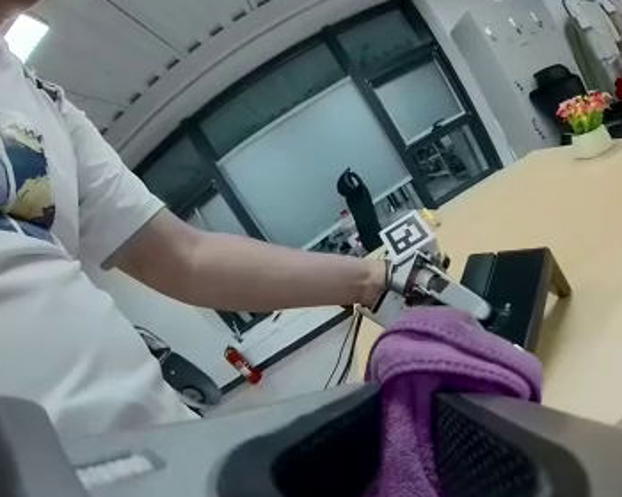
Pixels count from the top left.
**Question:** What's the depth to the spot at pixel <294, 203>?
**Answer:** ~2.69 metres

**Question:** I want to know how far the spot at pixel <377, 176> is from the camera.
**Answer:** ~2.53 metres

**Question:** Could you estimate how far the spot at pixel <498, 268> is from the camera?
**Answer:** ~0.27 metres

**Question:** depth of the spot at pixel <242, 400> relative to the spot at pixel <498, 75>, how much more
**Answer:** ~0.92 metres

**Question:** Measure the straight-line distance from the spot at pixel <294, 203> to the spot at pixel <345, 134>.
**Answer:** ~0.82 metres

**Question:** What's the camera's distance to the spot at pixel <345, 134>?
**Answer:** ~2.50 metres

